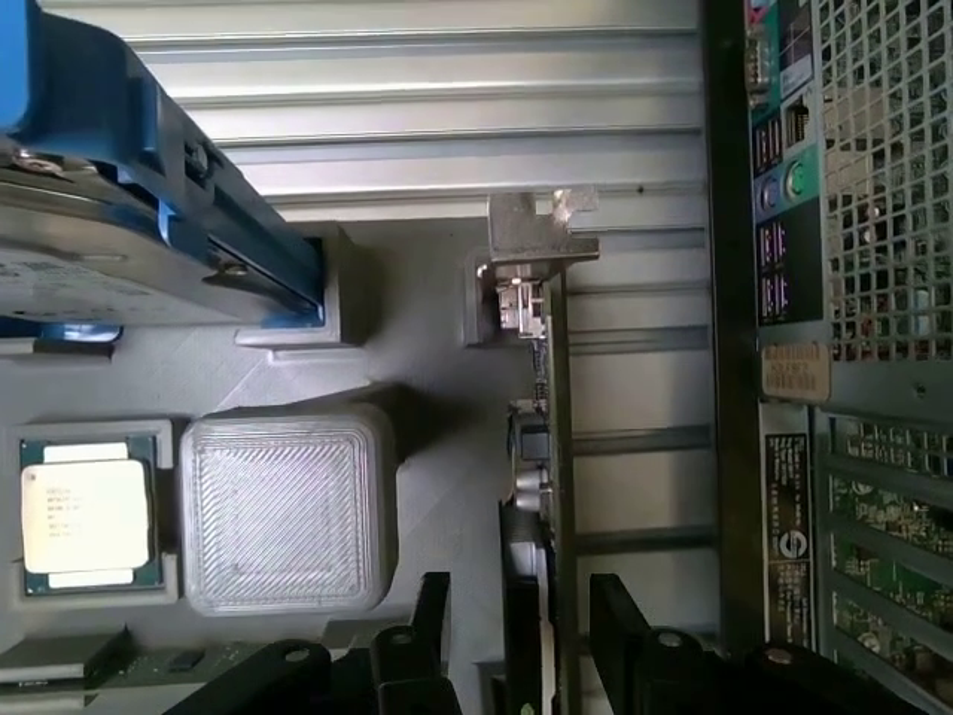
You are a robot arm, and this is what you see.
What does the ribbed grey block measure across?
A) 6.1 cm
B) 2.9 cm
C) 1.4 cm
B
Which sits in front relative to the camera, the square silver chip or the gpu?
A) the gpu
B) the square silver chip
A
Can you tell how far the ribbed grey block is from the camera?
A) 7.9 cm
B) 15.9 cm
A
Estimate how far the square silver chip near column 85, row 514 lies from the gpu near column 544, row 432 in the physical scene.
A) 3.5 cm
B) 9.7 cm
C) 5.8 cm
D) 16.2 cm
D
